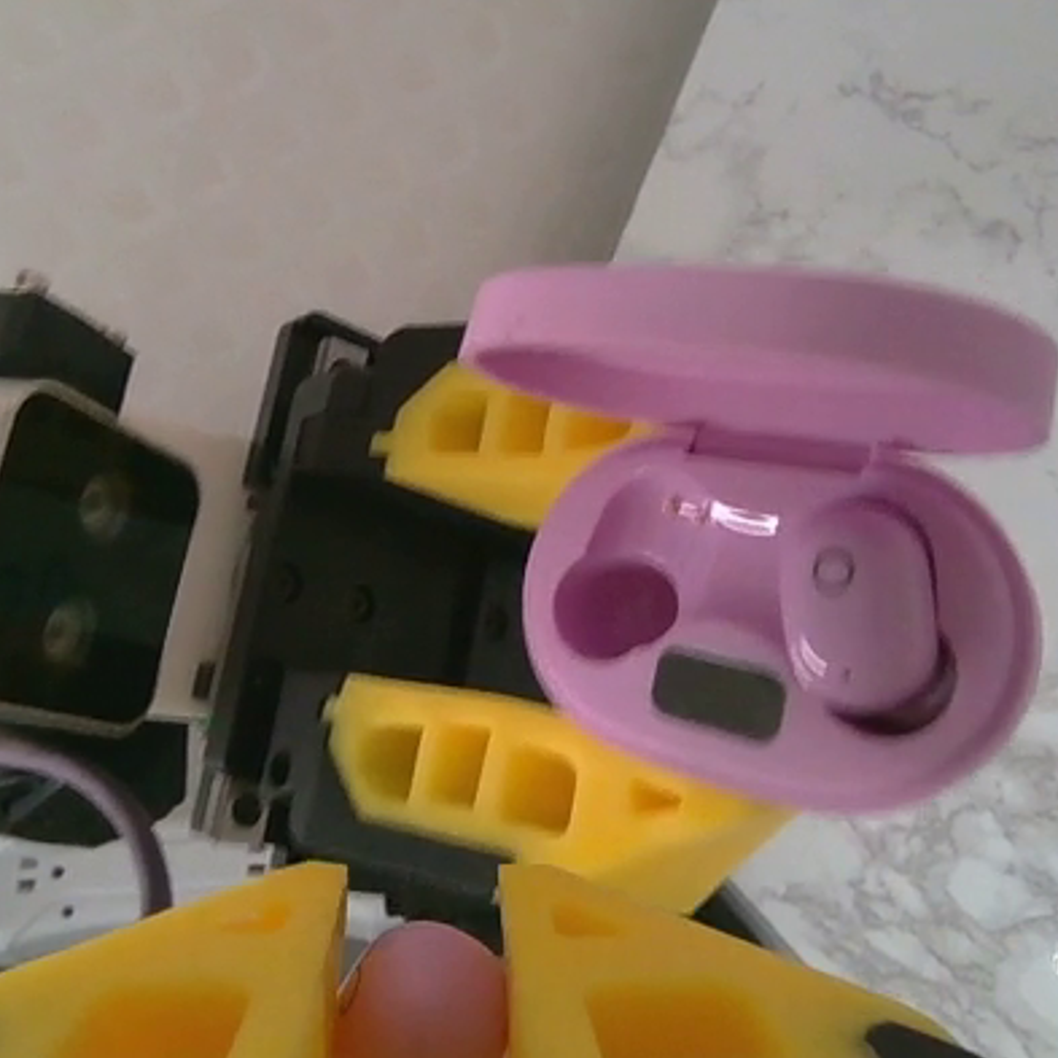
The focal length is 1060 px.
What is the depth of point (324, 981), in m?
0.073
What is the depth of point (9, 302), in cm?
14.9
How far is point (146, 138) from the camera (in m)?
0.624
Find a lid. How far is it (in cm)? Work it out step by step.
Pixel: (771, 351)
Edges: (472, 320), (1056, 378)
Apparent span = sqrt((1056 - 472)^2 + (378 - 320)^2) = 587 px
Actual span: about 5.4 cm
Depth = focal length * actual span / apparent span = 1060 * 5.4 / 587 = 9.8 cm
